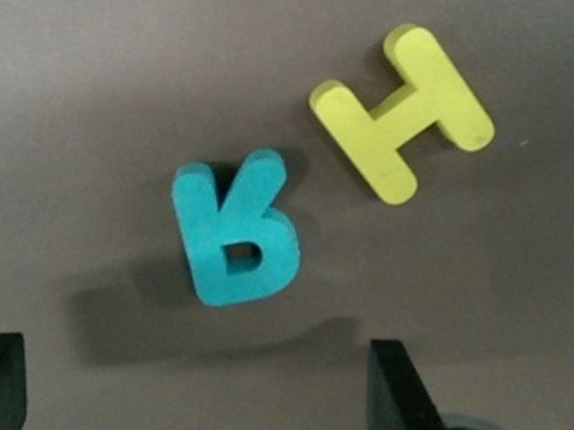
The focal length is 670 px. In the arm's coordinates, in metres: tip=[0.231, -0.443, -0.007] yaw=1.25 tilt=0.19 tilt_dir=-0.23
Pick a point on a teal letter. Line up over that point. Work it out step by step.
Teal letter: pixel (235, 232)
Spot straight below the gripper: (197, 368)
Gap right in the image ≈ 0.011 m
Gap up in the image ≈ 0.040 m
Image right, in the arm's axes = (cos(yaw), sin(yaw)) = (cos(1.25), sin(1.25)) = (0.315, 0.949)
Image up, in the arm's axes = (-sin(yaw), cos(yaw)) = (-0.949, 0.315)
Move = gap right × image right + gap up × image up = 0.011 × (0.315, 0.949) + 0.040 × (-0.949, 0.315) = (-0.034, 0.023) m
Target = tip + move = (0.231, -0.443) + (-0.034, 0.023) = (0.197, -0.420) m
Length of the move = √((-0.034)² + 0.023²) = 0.041 m
Lined up already (within 0.02 m)? 0.041 ≥ 0.02, so no
